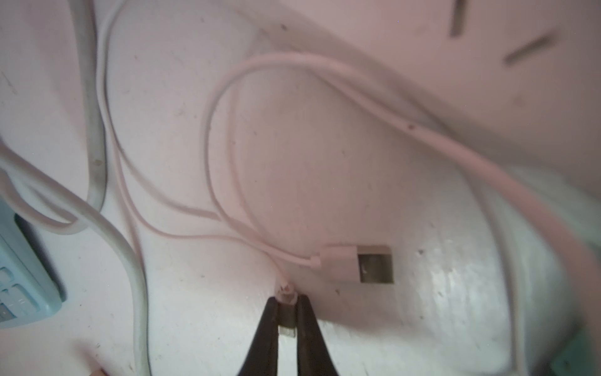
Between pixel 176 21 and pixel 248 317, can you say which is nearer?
pixel 176 21

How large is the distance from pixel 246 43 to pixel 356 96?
0.046 m

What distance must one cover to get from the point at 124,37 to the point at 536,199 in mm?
167

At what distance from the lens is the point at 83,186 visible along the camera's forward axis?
0.130 meters

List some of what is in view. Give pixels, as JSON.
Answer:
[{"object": "thin pink cable", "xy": [207, 133]}]

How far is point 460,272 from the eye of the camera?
7.3cm

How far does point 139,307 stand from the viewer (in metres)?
0.129

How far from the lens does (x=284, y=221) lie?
91 mm

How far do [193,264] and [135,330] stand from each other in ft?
0.229

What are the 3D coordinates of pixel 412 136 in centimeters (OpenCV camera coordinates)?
(4.0, -1.6, 6.9)

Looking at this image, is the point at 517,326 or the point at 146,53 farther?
the point at 146,53

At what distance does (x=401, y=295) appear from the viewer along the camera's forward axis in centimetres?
8.1

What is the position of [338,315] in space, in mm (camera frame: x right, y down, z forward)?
(21, 52, 92)

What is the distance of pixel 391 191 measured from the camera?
2.95 inches

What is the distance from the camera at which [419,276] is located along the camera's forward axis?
0.078 m

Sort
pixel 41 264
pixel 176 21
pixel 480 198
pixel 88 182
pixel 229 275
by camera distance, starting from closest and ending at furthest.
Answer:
1. pixel 480 198
2. pixel 176 21
3. pixel 229 275
4. pixel 88 182
5. pixel 41 264

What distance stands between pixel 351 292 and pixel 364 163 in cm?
5.1

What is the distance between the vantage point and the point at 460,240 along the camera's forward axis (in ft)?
0.233
